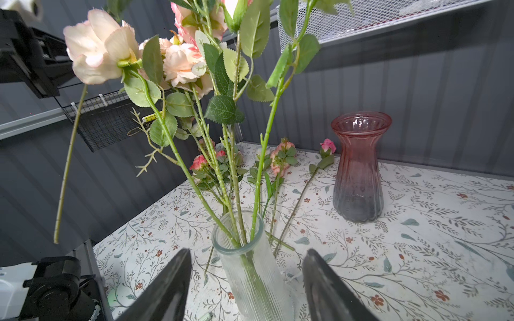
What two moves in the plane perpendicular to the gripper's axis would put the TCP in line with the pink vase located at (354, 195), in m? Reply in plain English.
It's 0.228 m to the right and 0.152 m down.
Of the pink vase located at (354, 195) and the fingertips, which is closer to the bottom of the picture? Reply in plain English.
The fingertips are closer to the bottom edge than the pink vase located at (354, 195).
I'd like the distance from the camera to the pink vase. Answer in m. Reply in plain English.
About 0.379 m from the camera.
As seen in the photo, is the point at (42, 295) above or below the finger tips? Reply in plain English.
In the photo, the point at (42, 295) is below the finger tips.
